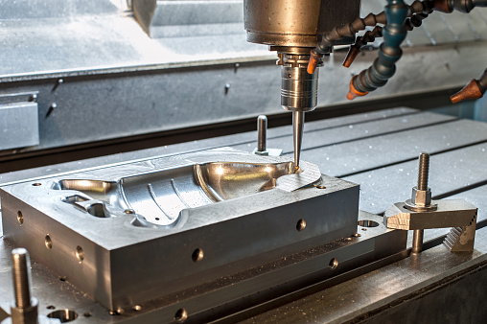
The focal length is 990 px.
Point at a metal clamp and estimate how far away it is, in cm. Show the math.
Pixel: (433, 215)
Edge pixels: (398, 202), (475, 237)
Size in the image = sqrt((475 - 398)^2 + (237 - 202)^2) = 85 px
Real size ≈ 13.0 cm
Distance = focal length * real size / size in the image = 990 * 13.0 / 85 = 151.4 cm
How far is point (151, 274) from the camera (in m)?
1.238
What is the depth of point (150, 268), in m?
1.235
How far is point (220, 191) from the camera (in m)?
1.557
